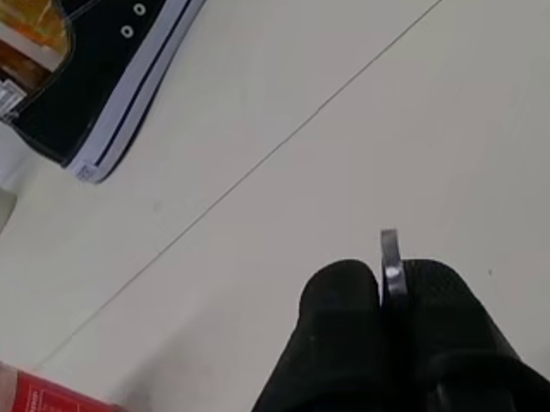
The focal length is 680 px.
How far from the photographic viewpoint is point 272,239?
276mm

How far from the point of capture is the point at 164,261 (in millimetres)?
347

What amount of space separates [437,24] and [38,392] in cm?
20.8

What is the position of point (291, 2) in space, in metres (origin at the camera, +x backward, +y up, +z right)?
(-0.397, 0.118, 0.010)

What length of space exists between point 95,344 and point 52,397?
10.1 centimetres

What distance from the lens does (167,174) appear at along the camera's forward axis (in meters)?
0.409

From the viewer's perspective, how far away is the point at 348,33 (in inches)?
12.62

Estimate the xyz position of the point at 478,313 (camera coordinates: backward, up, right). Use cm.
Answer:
(-7.5, -1.2, 2.3)

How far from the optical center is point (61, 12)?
1.638 feet

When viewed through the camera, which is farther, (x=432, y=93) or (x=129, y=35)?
(x=129, y=35)

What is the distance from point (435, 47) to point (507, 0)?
0.031 m

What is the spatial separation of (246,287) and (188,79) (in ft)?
0.779

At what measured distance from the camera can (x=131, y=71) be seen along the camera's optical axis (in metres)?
0.499

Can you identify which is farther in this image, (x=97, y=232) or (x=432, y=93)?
(x=97, y=232)

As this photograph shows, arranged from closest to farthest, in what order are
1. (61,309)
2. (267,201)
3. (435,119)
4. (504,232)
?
(504,232) < (435,119) < (267,201) < (61,309)

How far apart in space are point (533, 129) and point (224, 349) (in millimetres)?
139

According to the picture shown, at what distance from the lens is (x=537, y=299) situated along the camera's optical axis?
16.3cm

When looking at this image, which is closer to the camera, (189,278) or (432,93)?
(432,93)

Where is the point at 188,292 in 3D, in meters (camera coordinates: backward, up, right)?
(-0.308, -0.039, -0.039)

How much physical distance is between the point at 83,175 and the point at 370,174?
0.988 feet

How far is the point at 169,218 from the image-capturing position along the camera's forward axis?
370 mm

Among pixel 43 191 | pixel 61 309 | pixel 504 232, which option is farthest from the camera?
pixel 43 191

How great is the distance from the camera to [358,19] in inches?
12.61
